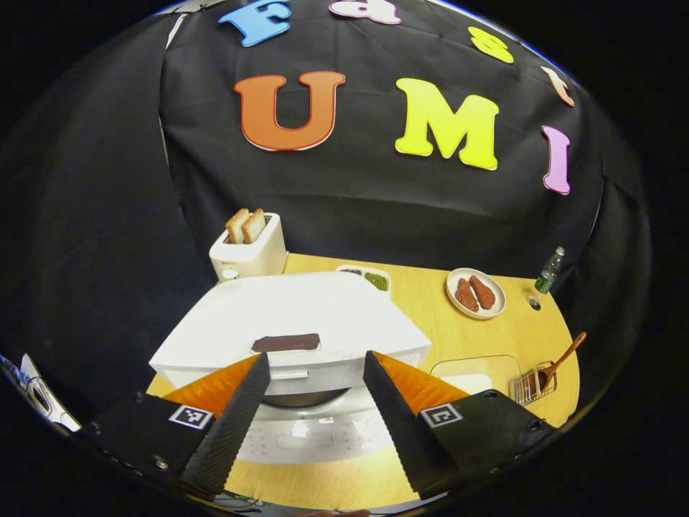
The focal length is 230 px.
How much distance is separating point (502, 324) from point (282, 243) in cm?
64.7

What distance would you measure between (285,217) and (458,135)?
1.942ft

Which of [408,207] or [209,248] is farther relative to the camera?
[209,248]

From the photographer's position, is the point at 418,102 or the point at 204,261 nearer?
the point at 418,102

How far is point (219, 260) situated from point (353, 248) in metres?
0.429

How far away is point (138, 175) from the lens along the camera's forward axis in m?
0.409

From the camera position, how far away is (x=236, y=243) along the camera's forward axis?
0.452m

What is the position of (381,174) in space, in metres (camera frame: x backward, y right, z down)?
(-0.596, 0.107, -0.264)

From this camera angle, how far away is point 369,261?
0.759 meters

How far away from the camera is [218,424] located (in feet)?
0.183

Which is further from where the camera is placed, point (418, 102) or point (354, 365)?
point (418, 102)

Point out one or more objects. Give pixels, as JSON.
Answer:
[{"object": "clear rice container", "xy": [473, 370]}, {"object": "bottle", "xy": [548, 268]}, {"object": "wooden spoon", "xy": [562, 355]}, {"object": "wire chopstick holder", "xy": [531, 384]}, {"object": "white rice cooker", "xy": [308, 434]}, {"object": "small dish", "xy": [369, 276]}]

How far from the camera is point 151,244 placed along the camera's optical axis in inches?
20.53

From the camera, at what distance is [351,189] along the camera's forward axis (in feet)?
2.047

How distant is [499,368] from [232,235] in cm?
68.4

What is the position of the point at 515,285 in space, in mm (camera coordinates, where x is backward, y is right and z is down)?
(-613, 587, 99)

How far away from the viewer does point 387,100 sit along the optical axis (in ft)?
1.517

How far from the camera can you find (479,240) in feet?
2.259
